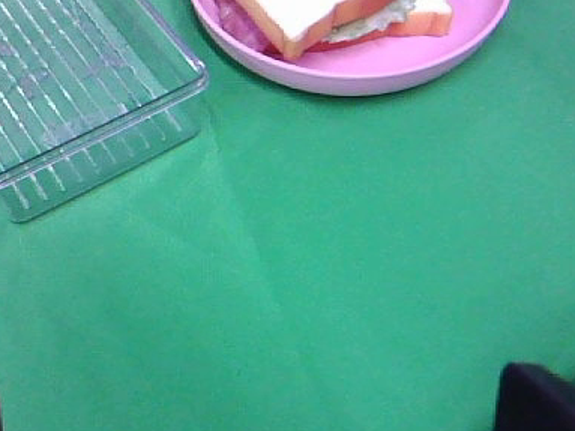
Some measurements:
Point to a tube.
Not found.
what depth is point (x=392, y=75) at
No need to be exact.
43cm.
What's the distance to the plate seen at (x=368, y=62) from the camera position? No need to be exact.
47cm.
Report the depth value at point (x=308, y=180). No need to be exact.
43cm.
